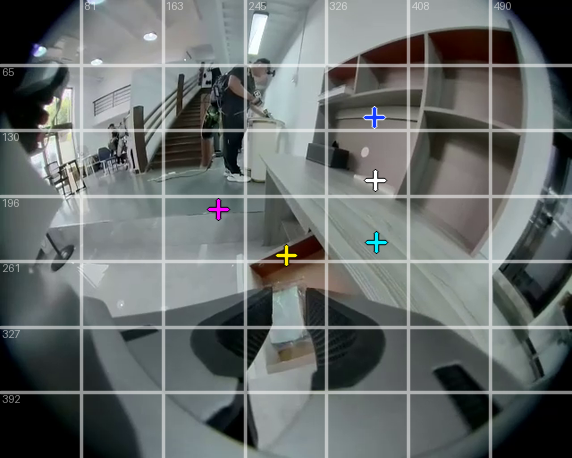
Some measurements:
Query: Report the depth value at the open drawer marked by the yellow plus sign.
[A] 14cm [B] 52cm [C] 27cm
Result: [C] 27cm
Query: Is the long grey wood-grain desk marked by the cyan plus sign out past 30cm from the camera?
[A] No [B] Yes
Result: [A] No
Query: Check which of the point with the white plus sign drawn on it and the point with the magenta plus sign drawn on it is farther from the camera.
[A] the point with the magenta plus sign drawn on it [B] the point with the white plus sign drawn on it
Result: [A] the point with the magenta plus sign drawn on it
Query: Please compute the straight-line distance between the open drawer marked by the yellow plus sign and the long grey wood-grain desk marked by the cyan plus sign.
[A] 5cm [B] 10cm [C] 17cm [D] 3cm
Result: [C] 17cm
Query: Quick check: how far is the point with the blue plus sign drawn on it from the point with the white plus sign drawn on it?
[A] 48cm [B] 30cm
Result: [B] 30cm
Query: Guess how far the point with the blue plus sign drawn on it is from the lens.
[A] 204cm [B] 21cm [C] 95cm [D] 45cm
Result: [D] 45cm
